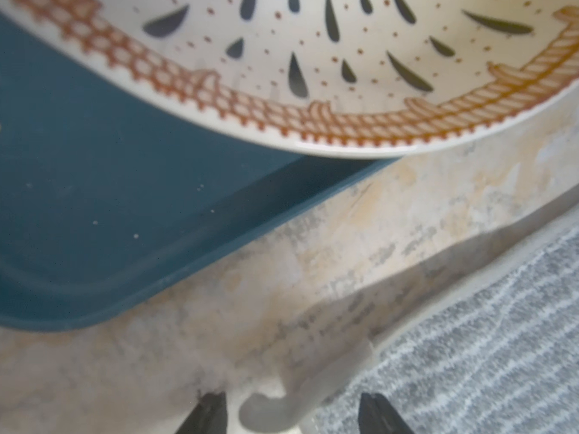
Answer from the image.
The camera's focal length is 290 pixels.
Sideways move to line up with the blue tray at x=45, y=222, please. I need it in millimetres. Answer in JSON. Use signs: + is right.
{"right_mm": -67}
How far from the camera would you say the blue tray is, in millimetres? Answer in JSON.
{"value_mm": 82}
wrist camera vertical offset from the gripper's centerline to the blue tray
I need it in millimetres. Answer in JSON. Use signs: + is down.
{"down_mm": -53}
